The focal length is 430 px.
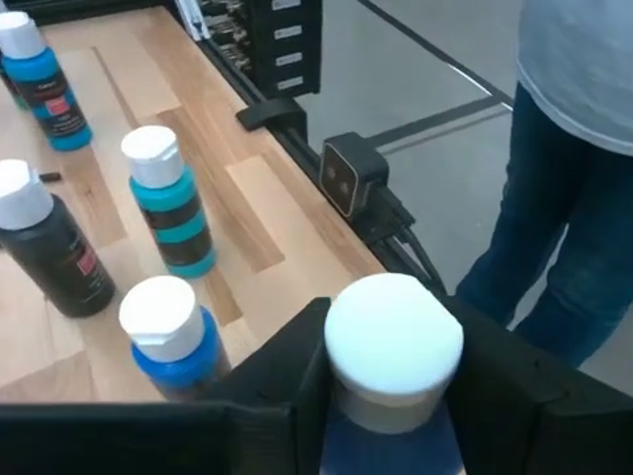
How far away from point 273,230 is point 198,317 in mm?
155

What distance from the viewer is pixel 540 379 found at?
0.202 feet

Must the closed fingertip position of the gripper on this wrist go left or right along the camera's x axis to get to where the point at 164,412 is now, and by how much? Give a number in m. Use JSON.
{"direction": "left", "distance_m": 0.031}

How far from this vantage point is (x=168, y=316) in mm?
158

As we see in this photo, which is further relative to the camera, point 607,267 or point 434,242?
point 434,242

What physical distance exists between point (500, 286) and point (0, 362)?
2.817ft

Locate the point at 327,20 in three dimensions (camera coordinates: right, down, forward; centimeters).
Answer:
(6.6, -119.3, 235.2)

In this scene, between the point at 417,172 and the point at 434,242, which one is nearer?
the point at 434,242

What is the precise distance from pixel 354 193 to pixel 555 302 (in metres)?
0.56

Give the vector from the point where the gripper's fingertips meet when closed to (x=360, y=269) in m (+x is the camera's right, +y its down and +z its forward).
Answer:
(0.012, 0.002, 0.185)

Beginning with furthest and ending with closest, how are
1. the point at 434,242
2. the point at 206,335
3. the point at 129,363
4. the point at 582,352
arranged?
the point at 434,242 > the point at 582,352 > the point at 129,363 > the point at 206,335

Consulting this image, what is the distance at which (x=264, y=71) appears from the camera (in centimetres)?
68.1

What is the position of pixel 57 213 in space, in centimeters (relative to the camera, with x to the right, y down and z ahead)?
(-12.9, -1.2, 22.3)

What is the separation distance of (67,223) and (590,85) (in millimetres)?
495

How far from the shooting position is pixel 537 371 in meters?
0.06

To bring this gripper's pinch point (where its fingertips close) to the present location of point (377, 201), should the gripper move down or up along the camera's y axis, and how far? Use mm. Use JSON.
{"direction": "up", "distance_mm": 45}

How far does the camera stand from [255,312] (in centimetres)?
27.3

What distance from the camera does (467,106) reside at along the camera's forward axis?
1835 mm

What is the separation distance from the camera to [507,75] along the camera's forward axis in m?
2.00

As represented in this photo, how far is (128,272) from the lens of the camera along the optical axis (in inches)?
11.54

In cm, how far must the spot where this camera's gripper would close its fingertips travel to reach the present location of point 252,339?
16.8

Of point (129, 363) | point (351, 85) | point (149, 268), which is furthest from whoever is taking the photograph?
point (351, 85)

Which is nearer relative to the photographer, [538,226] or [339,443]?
[339,443]

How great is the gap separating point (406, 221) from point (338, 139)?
0.248 ft

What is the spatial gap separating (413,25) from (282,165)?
7.662 ft

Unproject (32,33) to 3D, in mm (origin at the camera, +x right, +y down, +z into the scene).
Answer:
(-197, -142, 313)

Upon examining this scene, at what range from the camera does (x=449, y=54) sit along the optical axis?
2.13 m
